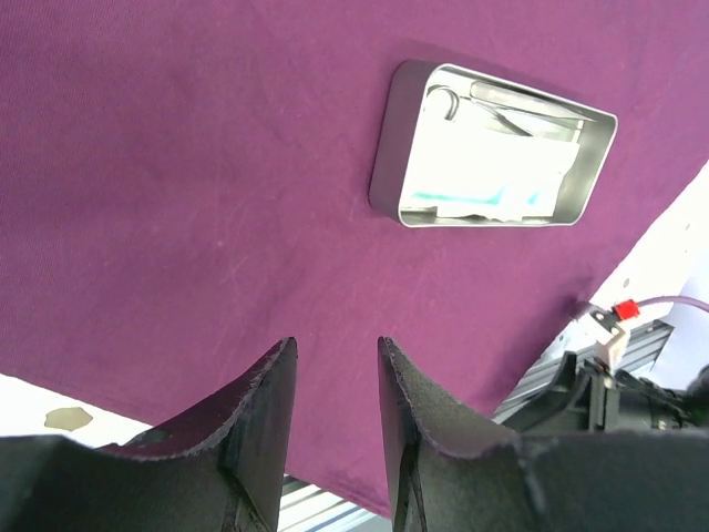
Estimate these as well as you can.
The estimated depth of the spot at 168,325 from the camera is 0.223 metres.
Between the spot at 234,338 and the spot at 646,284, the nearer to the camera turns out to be the spot at 234,338.
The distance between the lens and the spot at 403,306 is 0.321 metres.
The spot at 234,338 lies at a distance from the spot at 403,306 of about 0.127 metres.
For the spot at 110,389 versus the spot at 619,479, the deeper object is the spot at 110,389.
